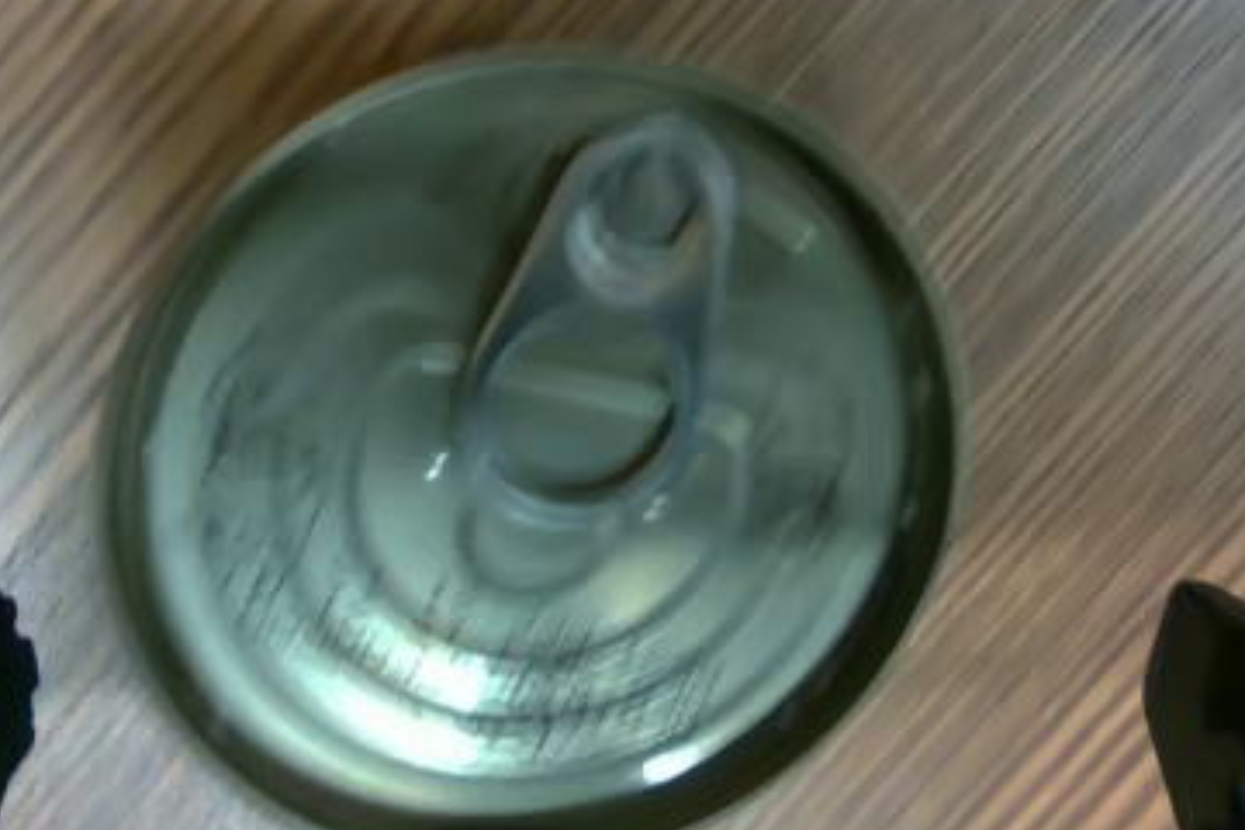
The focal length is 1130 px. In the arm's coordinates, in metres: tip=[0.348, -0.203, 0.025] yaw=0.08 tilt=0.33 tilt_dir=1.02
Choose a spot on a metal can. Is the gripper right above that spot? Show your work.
Metal can: at (537, 423)
Spot straight below the gripper: (558, 589)
Error right in the image ≈ -0.002 m
Error up in the image ≈ 0.016 m
Image right, in the arm's axes = (cos(yaw), sin(yaw)) = (cos(0.08), sin(0.08)) = (0.997, 0.080)
Image up, in the arm's axes = (-sin(yaw), cos(yaw)) = (-0.080, 0.997)
Move = error right · image right + error up · image up = -0.002 · (0.997, 0.080) + 0.016 · (-0.080, 0.997) = (-0.003, 0.016) m
New position = tip + move = (0.348, -0.203) + (-0.003, 0.016) = (0.345, -0.187) m
Length of the move = √((-0.003)² + 0.016²) = 0.016 m
Lined up (within 0.02 m)? 0.016 < 0.02, so yes
